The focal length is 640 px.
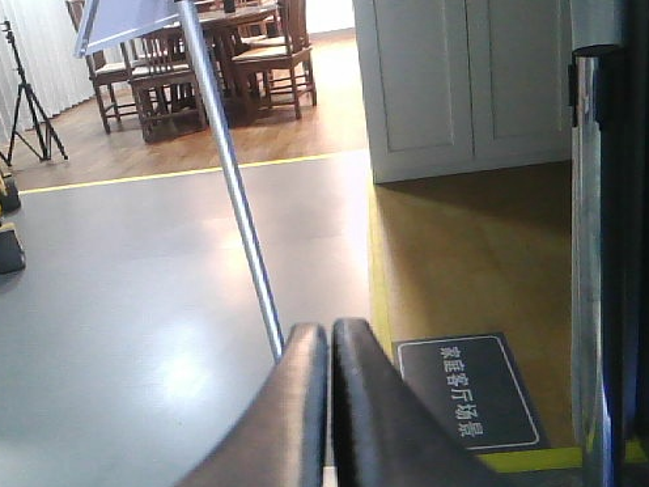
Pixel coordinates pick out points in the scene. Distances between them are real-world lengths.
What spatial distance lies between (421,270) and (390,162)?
928 millimetres

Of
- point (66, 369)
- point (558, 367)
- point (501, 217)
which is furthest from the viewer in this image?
point (501, 217)

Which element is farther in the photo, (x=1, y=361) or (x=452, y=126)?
(x=452, y=126)

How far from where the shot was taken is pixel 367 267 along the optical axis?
7.706 feet

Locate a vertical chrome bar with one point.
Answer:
(588, 282)

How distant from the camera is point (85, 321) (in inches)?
93.71

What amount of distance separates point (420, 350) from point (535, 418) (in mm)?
400

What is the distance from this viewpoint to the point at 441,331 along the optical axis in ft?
6.263

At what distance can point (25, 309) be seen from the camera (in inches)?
100.14

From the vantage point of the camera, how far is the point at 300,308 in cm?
220.2

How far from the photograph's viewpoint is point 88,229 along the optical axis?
3283 millimetres

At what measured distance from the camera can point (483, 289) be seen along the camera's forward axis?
2081 millimetres

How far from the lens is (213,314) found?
2245mm

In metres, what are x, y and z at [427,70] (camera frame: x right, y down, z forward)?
(0.458, -0.772, 2.849)

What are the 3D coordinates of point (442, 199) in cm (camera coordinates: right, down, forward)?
(51.7, -19.1, 282.1)

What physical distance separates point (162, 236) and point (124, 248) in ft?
0.569

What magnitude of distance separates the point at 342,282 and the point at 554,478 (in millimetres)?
1106

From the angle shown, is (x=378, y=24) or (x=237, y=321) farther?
(x=378, y=24)
